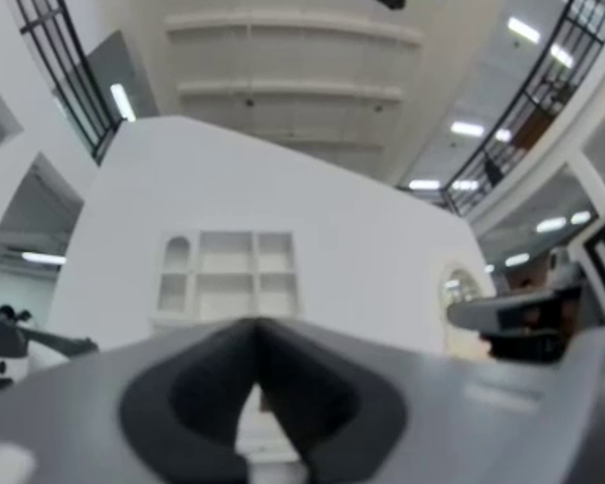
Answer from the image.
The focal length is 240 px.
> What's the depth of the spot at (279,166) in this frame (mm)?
About 2268 mm.
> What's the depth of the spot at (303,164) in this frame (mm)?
About 2337 mm.
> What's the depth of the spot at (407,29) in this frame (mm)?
About 3842 mm.
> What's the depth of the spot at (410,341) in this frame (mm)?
About 1783 mm.
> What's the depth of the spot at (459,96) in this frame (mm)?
About 4416 mm.
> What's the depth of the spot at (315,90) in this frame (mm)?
About 4734 mm.
